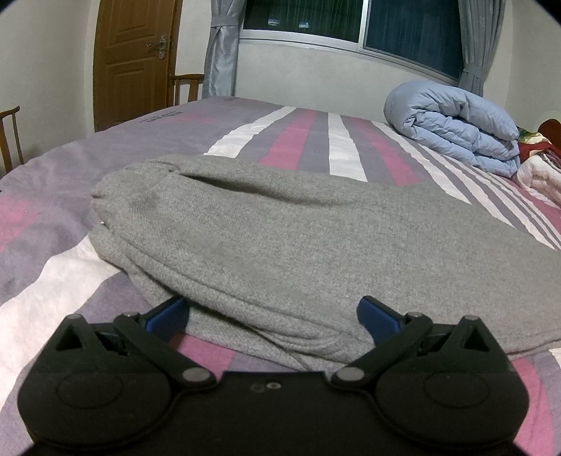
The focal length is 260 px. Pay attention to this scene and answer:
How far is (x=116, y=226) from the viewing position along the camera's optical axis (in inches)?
5.75

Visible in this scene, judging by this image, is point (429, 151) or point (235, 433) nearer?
point (235, 433)

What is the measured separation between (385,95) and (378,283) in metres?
1.698

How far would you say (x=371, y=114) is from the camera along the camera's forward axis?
1486 millimetres

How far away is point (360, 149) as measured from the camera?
481 mm

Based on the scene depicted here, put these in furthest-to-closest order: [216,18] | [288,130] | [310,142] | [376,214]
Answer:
[216,18]
[288,130]
[310,142]
[376,214]

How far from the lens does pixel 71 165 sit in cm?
29.6

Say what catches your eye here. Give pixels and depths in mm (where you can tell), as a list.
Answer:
- striped bed [53,246]: 155 mm
- dark window [414,35]
- brown door [137,60]: 1362 mm
- rolled light-blue duvet [452,130]: 687 mm

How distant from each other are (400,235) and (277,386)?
0.178m

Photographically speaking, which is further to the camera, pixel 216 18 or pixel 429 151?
pixel 216 18

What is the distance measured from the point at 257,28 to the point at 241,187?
174.5cm

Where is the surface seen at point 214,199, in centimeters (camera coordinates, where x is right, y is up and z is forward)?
(-4.5, 2.8, 18.6)

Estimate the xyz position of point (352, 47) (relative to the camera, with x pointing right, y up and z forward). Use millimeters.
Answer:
(494, 1222, 1295)

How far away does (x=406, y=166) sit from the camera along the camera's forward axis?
1.431 ft

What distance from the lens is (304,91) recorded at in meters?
1.469

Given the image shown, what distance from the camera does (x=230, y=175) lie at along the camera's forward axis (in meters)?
0.201

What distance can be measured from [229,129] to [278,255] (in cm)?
44.4

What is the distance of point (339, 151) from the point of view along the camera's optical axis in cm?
44.9
